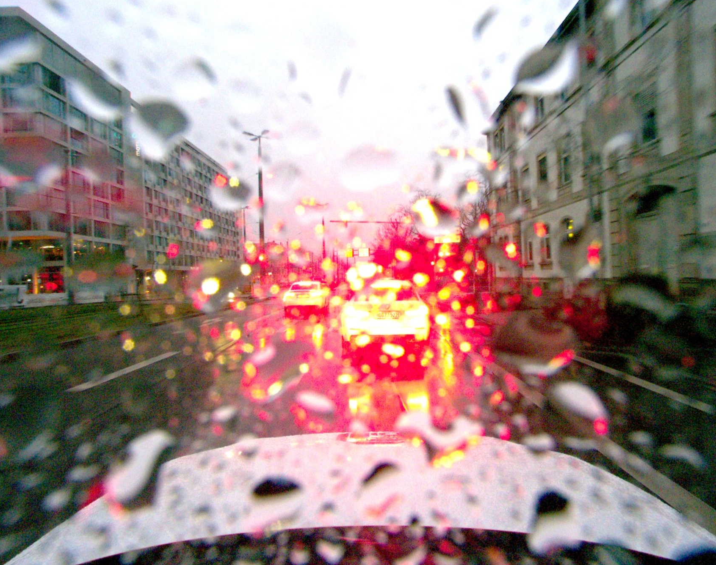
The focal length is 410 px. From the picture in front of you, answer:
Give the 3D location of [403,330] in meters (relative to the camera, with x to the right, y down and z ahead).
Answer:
(0.86, 0.88, 7.63)

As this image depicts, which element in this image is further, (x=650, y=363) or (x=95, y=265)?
(x=95, y=265)

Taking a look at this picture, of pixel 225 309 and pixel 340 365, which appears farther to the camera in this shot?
pixel 225 309

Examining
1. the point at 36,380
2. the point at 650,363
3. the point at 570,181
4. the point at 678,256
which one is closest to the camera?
the point at 36,380

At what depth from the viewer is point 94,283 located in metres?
53.4

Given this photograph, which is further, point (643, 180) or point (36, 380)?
point (643, 180)

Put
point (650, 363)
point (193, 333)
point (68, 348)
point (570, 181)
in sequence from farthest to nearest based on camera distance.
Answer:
1. point (570, 181)
2. point (193, 333)
3. point (68, 348)
4. point (650, 363)

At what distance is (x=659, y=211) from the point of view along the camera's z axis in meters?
13.8

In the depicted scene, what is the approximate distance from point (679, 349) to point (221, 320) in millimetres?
13685

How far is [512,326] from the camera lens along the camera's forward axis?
11.6 metres

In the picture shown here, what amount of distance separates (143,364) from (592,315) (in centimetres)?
920

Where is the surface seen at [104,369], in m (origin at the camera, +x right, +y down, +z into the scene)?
(-4.36, 1.48, 7.19)

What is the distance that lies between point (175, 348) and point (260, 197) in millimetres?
23136

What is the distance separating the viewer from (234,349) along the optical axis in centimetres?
910

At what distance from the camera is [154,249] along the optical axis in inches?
2953

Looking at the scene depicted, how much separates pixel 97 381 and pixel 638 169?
54.6 ft

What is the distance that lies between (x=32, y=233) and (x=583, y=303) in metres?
63.0

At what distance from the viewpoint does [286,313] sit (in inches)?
690

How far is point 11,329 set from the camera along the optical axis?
16.3m

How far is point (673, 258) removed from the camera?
13.3 metres

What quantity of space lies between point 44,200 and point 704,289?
65.7 meters

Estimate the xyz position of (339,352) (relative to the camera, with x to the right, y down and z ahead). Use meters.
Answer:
(-0.33, 1.27, 7.62)

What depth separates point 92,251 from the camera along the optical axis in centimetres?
6134
